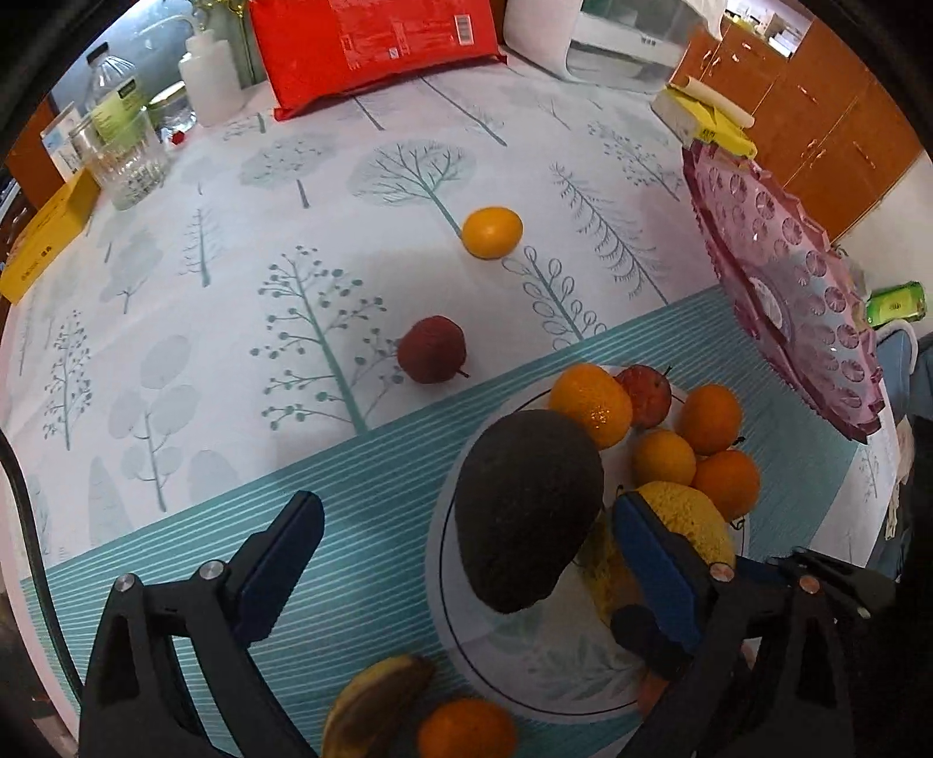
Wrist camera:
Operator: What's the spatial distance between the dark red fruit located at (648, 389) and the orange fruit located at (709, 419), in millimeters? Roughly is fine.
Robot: About 39mm, straight-line.
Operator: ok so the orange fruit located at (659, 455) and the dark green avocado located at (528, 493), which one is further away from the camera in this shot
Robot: The more distant is the orange fruit.
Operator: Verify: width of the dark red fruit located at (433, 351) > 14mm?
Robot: Yes
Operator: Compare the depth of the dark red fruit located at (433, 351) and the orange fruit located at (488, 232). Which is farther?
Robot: Probably the orange fruit.
